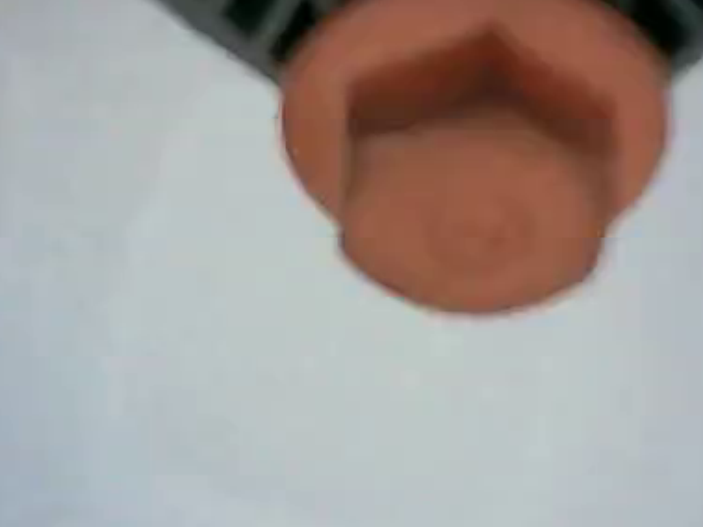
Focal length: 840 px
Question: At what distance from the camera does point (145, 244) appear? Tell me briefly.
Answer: Close to 8.2 inches.

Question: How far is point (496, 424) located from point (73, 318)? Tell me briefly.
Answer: It comes to 4.6 inches.

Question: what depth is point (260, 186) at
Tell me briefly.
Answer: About 8.2 inches.

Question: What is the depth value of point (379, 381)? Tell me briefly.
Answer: Estimated at 9.0 inches.

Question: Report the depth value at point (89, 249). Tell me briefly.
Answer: The depth is 8.1 inches.

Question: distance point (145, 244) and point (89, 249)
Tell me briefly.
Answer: Around 0.6 inches.

